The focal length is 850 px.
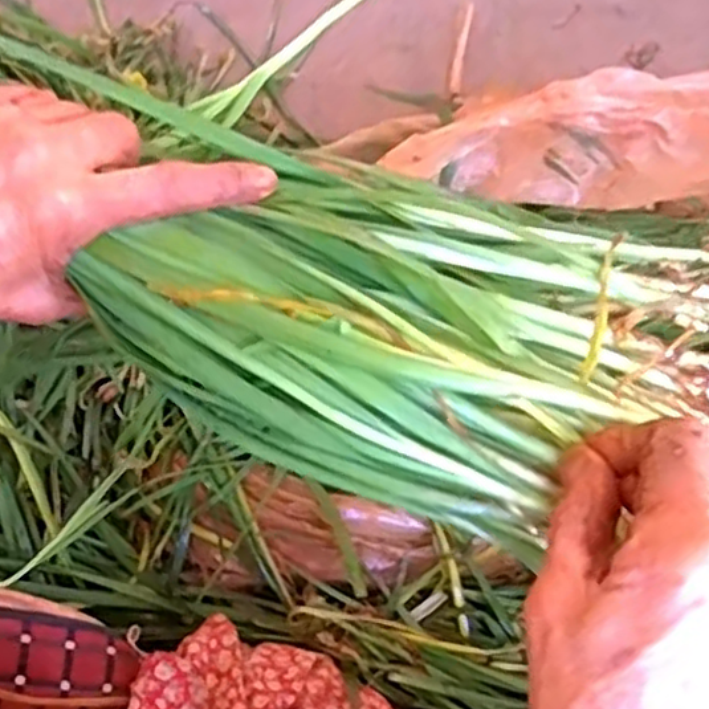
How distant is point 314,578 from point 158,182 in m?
0.425

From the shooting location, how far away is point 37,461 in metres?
0.669

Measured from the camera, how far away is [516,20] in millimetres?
1091

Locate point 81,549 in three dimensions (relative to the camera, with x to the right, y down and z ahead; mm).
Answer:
(-224, 159, 655)

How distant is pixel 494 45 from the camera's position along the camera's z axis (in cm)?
106.7

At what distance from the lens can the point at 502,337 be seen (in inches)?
12.01

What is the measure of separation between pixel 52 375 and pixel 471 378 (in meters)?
0.479

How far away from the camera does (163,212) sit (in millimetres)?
321

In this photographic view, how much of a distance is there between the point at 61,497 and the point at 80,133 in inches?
17.12

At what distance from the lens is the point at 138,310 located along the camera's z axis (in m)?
0.321

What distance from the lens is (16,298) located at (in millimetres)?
327

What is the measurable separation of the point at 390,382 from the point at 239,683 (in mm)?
304

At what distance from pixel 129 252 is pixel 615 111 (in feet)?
1.489

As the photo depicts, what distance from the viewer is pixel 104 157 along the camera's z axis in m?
0.331

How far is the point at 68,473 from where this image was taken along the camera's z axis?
26.45 inches

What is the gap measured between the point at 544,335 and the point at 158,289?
0.145 metres

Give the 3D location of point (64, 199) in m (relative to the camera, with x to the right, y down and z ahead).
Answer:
(-0.106, -0.056, 0.305)

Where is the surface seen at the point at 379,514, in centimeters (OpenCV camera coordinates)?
(1.7, 12.6, 65.6)
